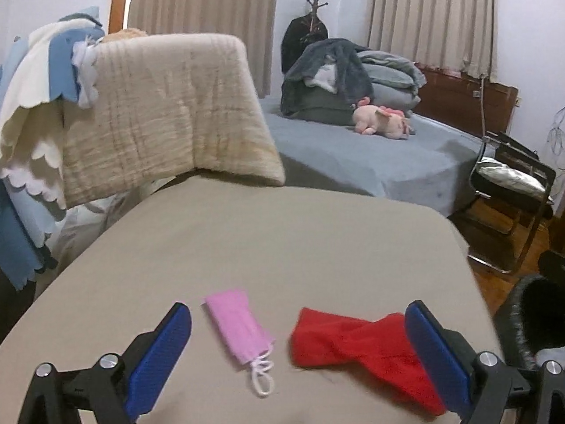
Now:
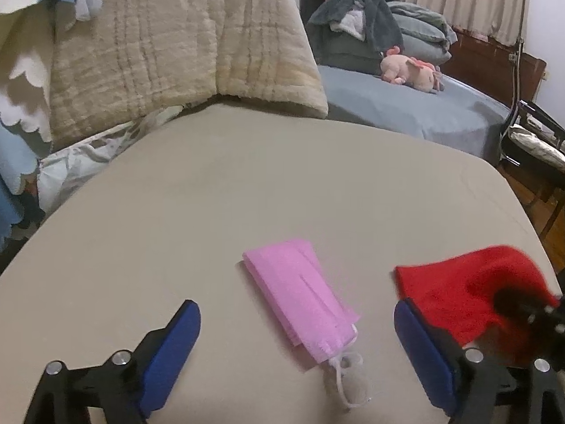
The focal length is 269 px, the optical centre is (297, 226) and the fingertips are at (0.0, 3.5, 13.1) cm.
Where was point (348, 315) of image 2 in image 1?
[265, 337]
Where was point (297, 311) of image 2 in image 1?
[232, 334]
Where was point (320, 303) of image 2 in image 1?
[246, 328]
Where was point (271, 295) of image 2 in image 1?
[219, 324]
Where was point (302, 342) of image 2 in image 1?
[234, 352]
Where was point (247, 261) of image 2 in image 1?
[207, 303]
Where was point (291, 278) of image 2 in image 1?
[230, 313]
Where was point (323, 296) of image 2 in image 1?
[249, 324]
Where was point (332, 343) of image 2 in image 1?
[251, 353]
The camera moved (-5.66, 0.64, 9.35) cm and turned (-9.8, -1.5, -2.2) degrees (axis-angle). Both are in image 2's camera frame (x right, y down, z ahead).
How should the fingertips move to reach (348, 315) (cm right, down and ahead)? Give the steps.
Match in image 1: (265, 337)
Lens distortion: small
With the camera's turn undone = (265, 337) rotated by (9.8, 1.5, 2.2) degrees = (270, 285)
Disparity in x = 270 - 348 = -78 px
Pixels from centre = 270 - 297 = -27 px
Depth = (focal length * move right - pixels from centre * move ahead) / disparity = (269 * (-5.66) - (-27) * 9.35) / (-78) = (-1522.54 - (-252.45)) / (-78) = -1270.09 / (-78) = 16.3 cm
Right of the camera ≈ 3.3 cm
Down from the camera ≈ 5.6 cm
From the fingertips = (right, down, depth) - fingertips = (3.3, 5.6, 16.3) - (0.0, 3.5, 13.1) = (3.3, 2.1, 3.2) cm
Between the fingers? no
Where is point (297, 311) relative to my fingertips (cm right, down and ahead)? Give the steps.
Match in image 1: (232, 334)
Lens distortion: too large to triangulate
Depth by eye ≈ 14.7 cm
Right of the camera ≈ 0.0 cm
Down from the camera ≈ 4.8 cm
From the fingertips = (right, down, depth) - fingertips = (0.0, 4.8, 14.7) - (0.0, 3.5, 13.1) = (0.0, 1.3, 1.6) cm
Between the fingers? maybe
